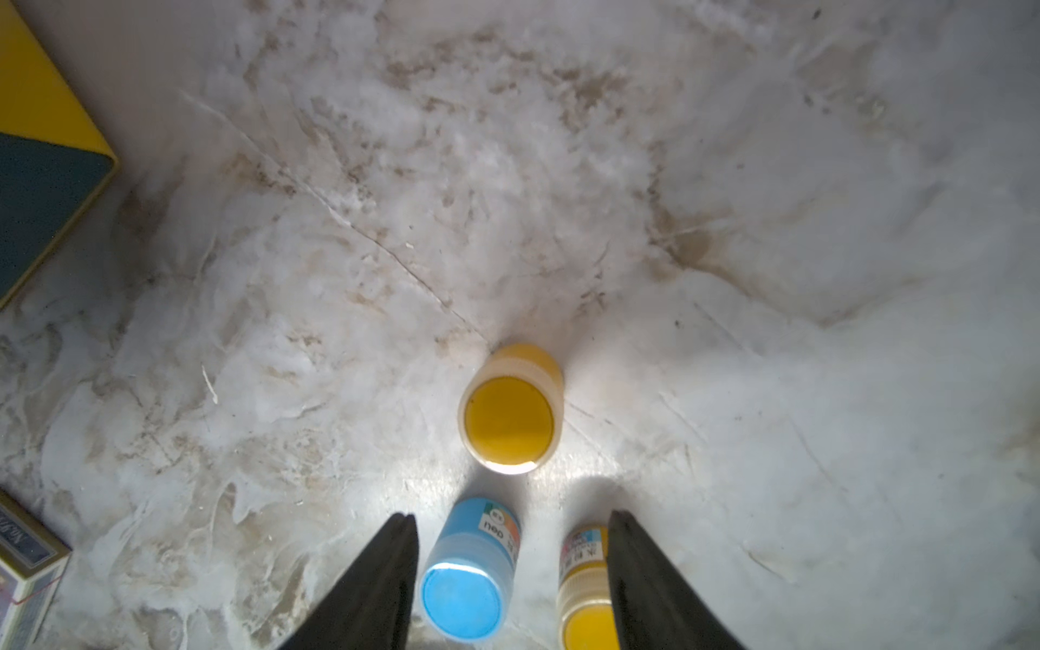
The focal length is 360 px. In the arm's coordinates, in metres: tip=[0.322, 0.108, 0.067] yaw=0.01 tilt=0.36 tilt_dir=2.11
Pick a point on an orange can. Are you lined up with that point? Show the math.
Orange can: at (510, 410)
Spot straight below the gripper: (527, 481)
Error right in the picture ≈ -0.006 m
Error up in the picture ≈ 0.022 m
Picture right, in the arm's axes = (cos(yaw), sin(yaw)) = (cos(0.01), sin(0.01)) = (1.000, 0.010)
Picture up, in the arm's axes = (-sin(yaw), cos(yaw)) = (-0.010, 1.000)
Move = error right * picture right + error up * picture up = -0.006 * (1.000, 0.010) + 0.022 * (-0.010, 1.000) = (-0.006, 0.022) m
Goal = tip + move = (0.322, 0.108) + (-0.006, 0.022) = (0.316, 0.130) m
Distance to move = sqrt((-0.006)^2 + 0.022^2) = 0.023 m
Lined up (within 0.02 m)? 0.023 >= 0.02, so no
